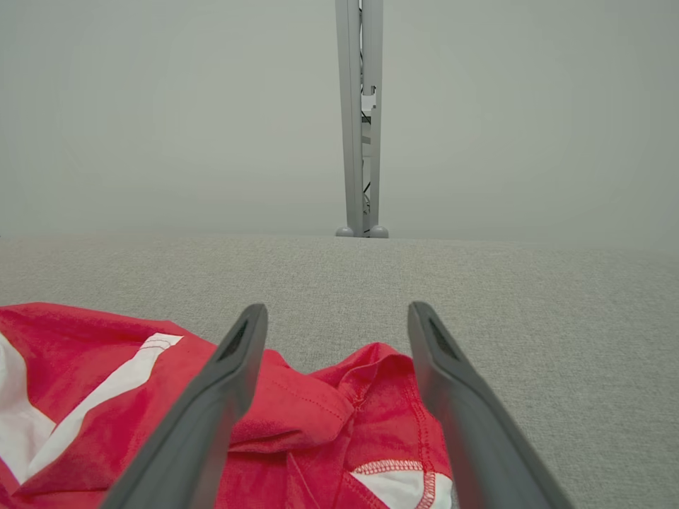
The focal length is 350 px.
the surface at (461,103) distance to camera (cm) = 61
farther from lens, the surface at (335,73) or the garment at (92,396) = surface at (335,73)
the surface at (471,266) camera distance (cm) = 37
